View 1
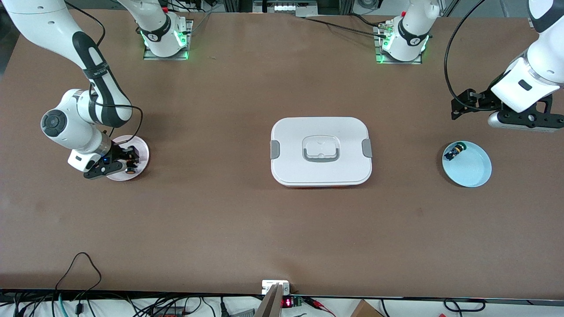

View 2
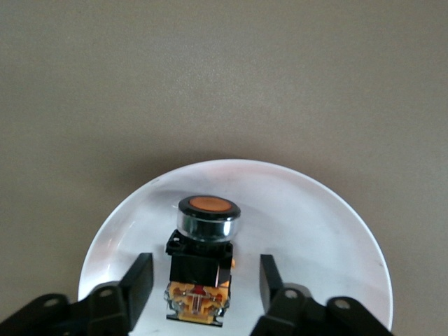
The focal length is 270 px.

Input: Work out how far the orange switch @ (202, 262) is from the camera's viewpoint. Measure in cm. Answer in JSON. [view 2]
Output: {"value_cm": 14.1}
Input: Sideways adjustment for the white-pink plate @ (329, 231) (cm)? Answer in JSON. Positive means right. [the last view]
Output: {"right_cm": 7.3}
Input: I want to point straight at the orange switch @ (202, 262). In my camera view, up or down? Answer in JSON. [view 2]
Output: {"value": "up"}
